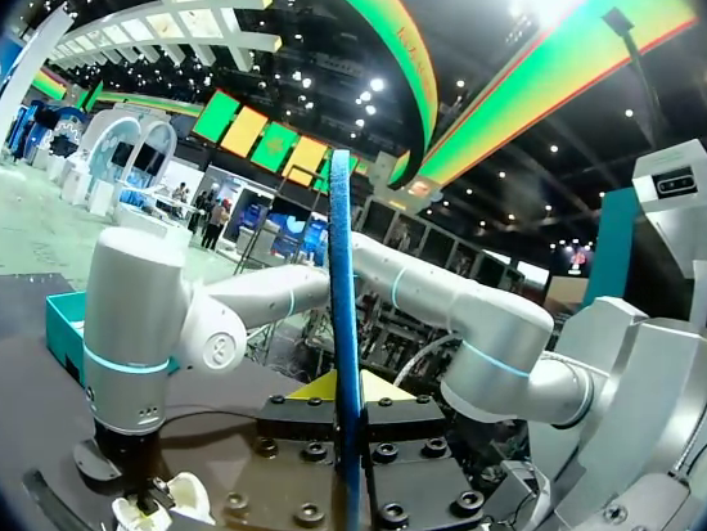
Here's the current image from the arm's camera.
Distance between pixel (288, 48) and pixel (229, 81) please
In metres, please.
2.338 m
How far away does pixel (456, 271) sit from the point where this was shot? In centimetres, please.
241.1 cm
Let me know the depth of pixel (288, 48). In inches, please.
168.3 in
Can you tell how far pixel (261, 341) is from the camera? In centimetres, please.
306.4 cm
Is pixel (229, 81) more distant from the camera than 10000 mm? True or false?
False
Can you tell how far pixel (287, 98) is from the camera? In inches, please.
238.6 in
